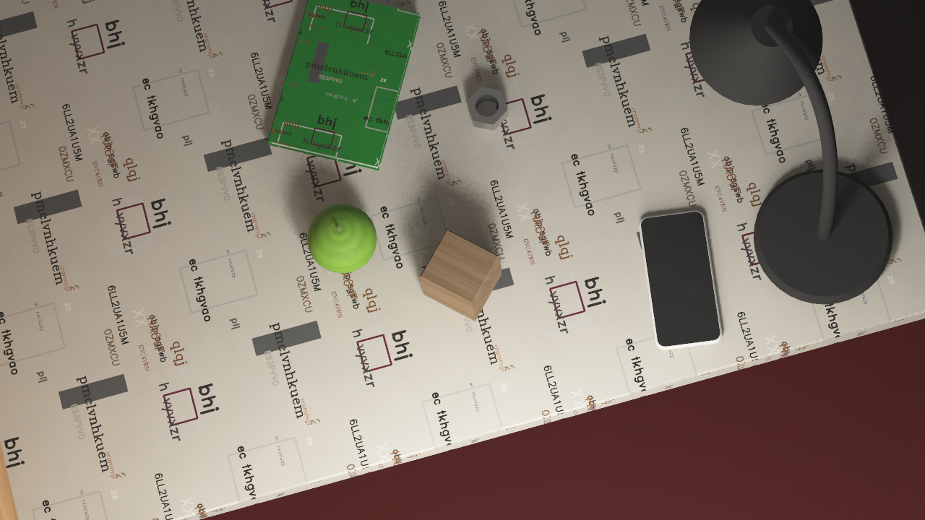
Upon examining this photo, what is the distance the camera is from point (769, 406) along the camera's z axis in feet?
12.76

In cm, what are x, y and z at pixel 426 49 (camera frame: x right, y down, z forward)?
(-3.8, -22.3, 326.5)

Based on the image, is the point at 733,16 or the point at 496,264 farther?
the point at 496,264

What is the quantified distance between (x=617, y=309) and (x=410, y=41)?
0.36 metres

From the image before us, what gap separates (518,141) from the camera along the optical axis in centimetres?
323.4

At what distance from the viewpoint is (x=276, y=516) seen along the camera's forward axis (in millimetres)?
3883

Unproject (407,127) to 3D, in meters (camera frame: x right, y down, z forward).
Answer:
(-0.058, -0.140, 3.243)

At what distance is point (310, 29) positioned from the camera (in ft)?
10.70

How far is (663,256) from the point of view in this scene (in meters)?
3.19

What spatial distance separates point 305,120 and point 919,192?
84.8 cm

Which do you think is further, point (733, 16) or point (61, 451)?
point (61, 451)

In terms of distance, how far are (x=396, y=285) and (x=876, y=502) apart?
92.0 centimetres

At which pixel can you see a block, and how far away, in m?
[460,274], 3.122 m

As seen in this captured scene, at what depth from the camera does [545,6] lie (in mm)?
3271

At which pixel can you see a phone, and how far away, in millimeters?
(680, 279), 3178 millimeters

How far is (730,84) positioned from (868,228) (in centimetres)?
29.9

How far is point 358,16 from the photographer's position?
128.46 inches

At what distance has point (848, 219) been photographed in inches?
125.04
